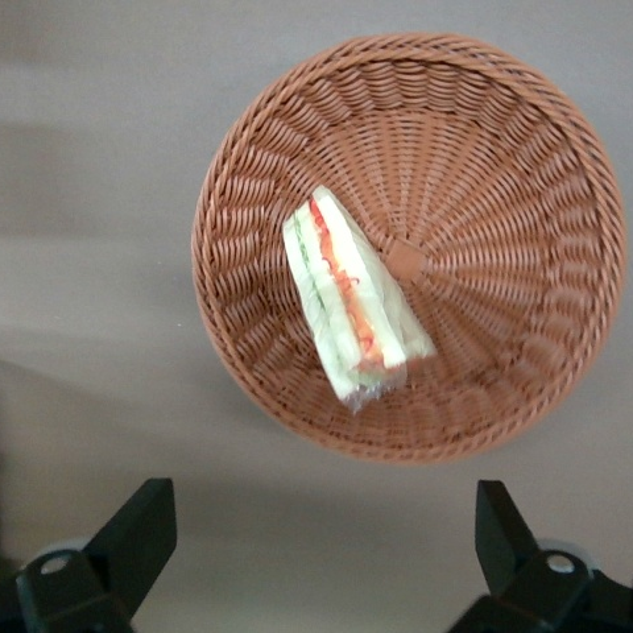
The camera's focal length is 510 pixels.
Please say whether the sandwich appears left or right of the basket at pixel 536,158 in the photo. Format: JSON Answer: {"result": "left"}
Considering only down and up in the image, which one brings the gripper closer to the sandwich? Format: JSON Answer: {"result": "up"}
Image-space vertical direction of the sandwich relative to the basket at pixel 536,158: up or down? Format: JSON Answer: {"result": "down"}
